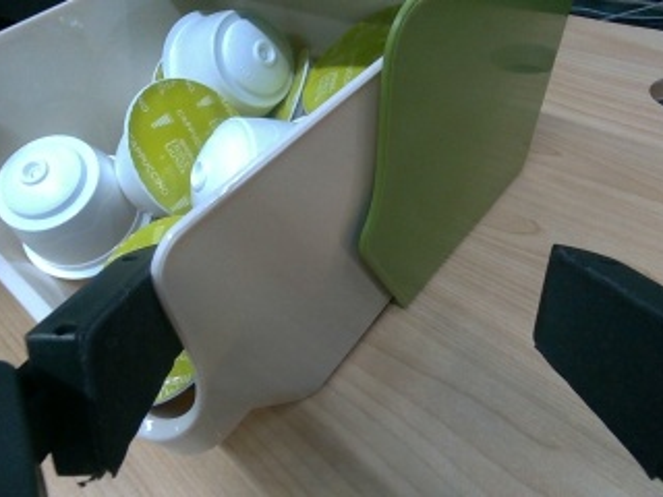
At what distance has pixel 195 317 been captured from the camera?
3.29 inches

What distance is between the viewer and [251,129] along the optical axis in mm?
160

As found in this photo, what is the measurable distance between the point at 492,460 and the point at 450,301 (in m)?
0.066

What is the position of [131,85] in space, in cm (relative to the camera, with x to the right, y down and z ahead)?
(-8.7, -7.0, 19.1)

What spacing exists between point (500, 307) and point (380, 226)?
3.48 inches

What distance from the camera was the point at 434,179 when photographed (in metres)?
0.154

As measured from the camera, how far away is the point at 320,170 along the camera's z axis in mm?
91

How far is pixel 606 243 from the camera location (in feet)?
0.705

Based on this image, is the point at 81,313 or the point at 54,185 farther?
the point at 54,185

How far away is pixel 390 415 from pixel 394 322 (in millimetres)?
41

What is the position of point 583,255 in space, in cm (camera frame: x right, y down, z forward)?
(4.8, 0.1, 8.8)

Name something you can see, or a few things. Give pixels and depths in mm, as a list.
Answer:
- capsules (65, 201): 155 mm
- drawer wall (278, 290): 101 mm

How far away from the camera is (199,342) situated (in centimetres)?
8.8

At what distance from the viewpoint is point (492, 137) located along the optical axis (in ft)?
0.607

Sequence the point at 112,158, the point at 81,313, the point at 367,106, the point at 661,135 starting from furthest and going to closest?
the point at 661,135, the point at 112,158, the point at 367,106, the point at 81,313

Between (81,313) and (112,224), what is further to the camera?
(112,224)

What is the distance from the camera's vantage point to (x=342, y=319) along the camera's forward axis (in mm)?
161

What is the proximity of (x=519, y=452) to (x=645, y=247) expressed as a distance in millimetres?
120
